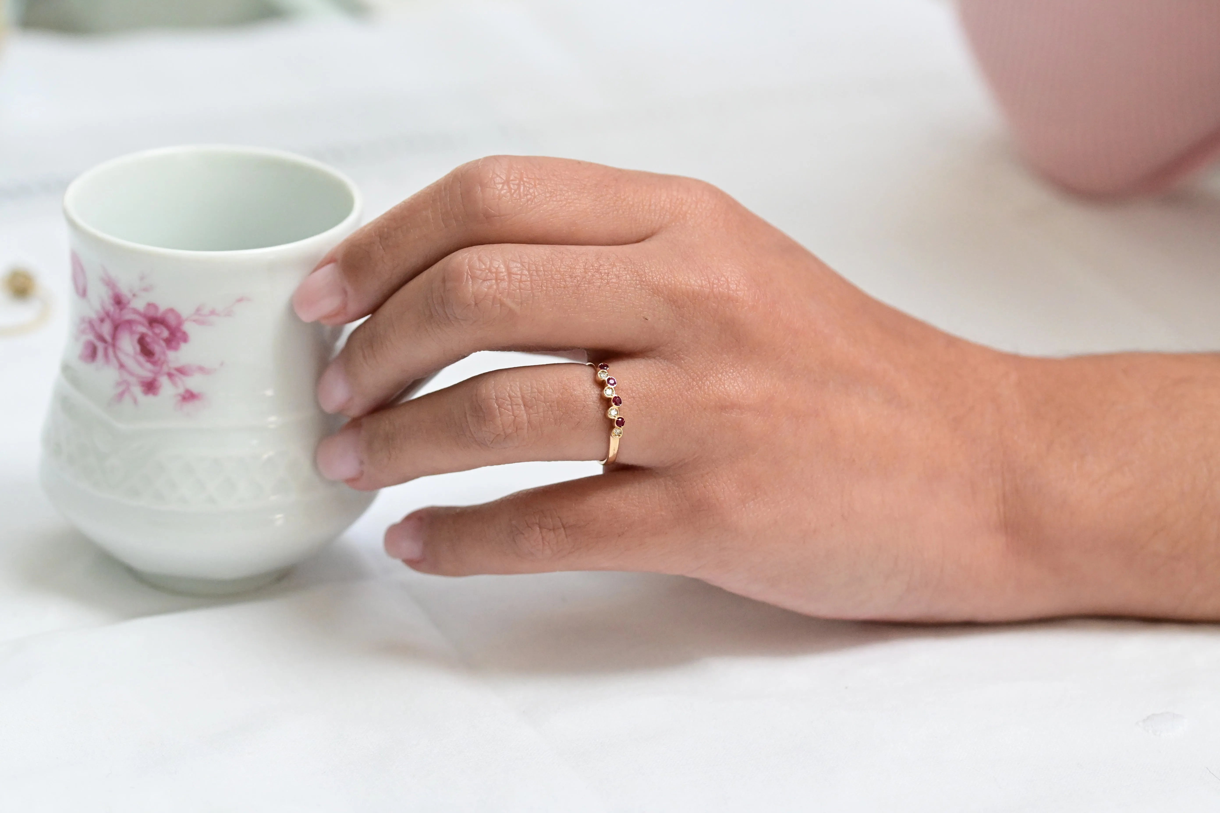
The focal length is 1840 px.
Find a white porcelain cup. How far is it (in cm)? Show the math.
Location: (199, 366)
Edge pixels: (192, 589), (203, 146)
Span in pixels = √((203 - 192)² + (589 - 146)²) = 443 px
Physical span ≈ 8.6 cm
Distance from the camera = focal length · physical span / span in pixels = 1840 · 8.6 / 443 = 35.7 cm
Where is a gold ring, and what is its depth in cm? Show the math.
Location: (611, 411)
Edge pixels: (605, 364), (617, 458)
Span in pixels = √((617 - 605)² + (458 - 364)²) = 95 px
Physical span ≈ 1.8 cm
Distance from the camera = focal length · physical span / span in pixels = 1840 · 1.8 / 95 = 34.9 cm
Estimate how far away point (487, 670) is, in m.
0.365
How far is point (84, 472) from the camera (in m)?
0.362
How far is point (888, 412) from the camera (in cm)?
38.6
